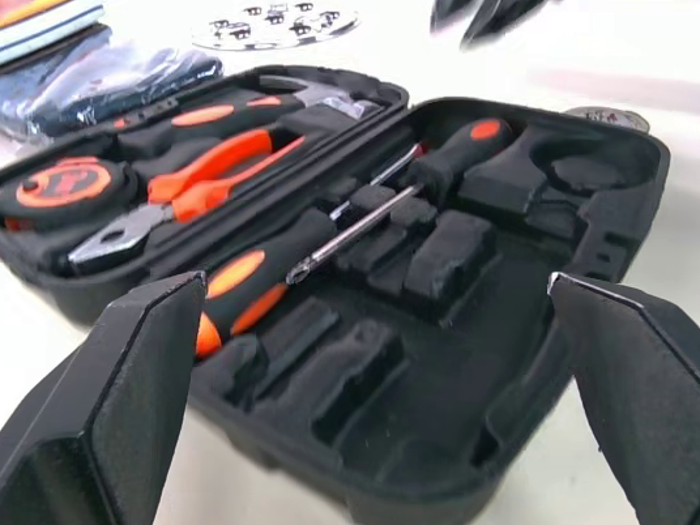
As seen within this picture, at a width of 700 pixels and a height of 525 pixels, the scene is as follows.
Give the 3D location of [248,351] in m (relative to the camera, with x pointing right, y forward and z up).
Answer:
(-0.033, 0.164, -0.029)

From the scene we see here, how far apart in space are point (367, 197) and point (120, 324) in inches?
6.66

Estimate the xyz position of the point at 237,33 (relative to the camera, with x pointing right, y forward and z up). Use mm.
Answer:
(-125, 564, 253)

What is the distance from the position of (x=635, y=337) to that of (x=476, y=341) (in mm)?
104

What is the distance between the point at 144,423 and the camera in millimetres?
70

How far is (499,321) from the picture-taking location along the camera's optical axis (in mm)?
187

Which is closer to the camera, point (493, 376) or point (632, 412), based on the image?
point (632, 412)

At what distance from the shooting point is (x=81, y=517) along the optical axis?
0.061 metres

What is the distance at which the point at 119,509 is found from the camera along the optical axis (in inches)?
2.50

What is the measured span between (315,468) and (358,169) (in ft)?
0.543

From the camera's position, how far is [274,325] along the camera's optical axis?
18.6 centimetres

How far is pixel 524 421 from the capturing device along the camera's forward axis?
0.136m

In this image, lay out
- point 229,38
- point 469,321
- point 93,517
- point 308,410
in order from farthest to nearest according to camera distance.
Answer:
point 229,38, point 469,321, point 308,410, point 93,517

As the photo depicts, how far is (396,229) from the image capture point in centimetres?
21.7

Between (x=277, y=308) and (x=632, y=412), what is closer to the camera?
(x=632, y=412)

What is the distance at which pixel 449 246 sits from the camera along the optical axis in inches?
7.91

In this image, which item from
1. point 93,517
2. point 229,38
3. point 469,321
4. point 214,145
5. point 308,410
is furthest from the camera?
point 229,38

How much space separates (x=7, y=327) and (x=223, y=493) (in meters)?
0.123

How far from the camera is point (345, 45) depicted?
52.4 cm

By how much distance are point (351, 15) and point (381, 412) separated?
22.08 inches

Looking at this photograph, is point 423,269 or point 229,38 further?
point 229,38

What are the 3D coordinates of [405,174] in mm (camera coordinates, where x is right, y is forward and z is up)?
(29, 271, 46)

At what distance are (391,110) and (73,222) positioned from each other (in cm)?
18.1
